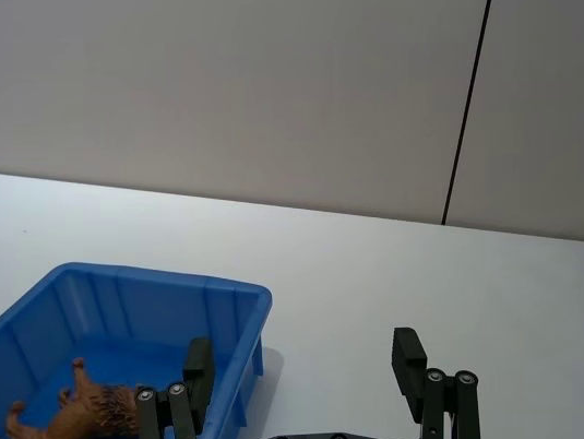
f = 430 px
<question>Please determine how far apart the surface at (144, 123) and the surface at (342, 398) are. Report lengths in centimeters.</question>
<answer>43.0 cm.</answer>
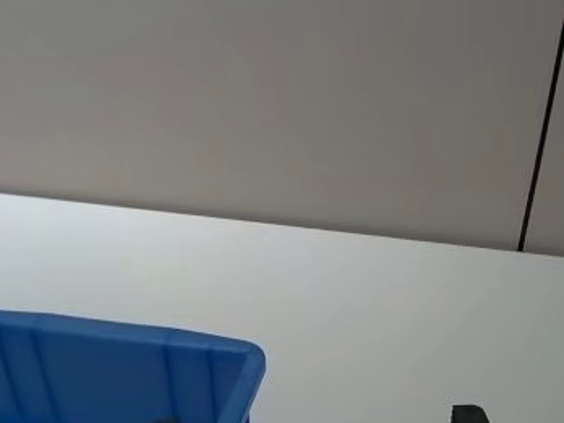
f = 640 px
<question>Please determine how far apart the surface at (512, 60) and the surface at (112, 136) are. Report lengths in centimeters.</question>
<answer>34.5 cm.</answer>
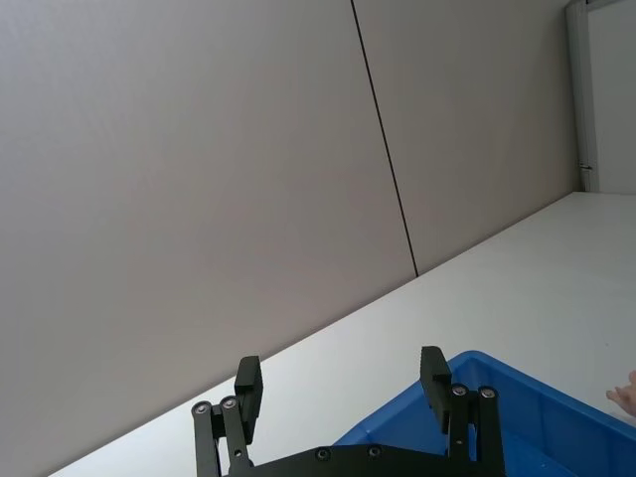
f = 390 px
<question>Please determine how far apart the surface at (162, 318) and the surface at (567, 446) are. Report lengths in centimeters.</question>
<answer>41.9 cm.</answer>
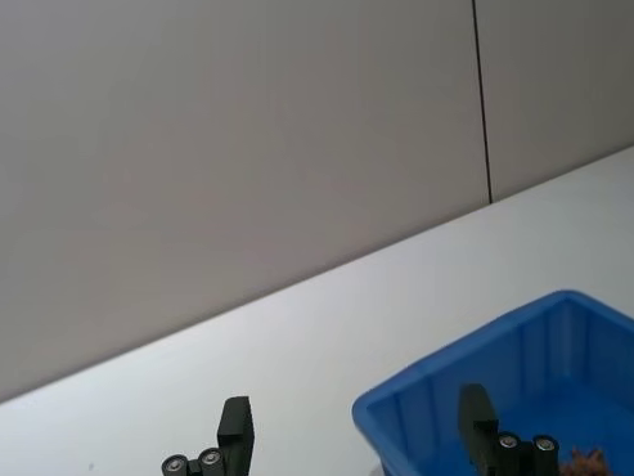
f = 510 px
<question>Please determine how far apart the surface at (88, 429) and the surface at (468, 296) are. Report lengths in centimeters.</question>
<answer>34.7 cm.</answer>
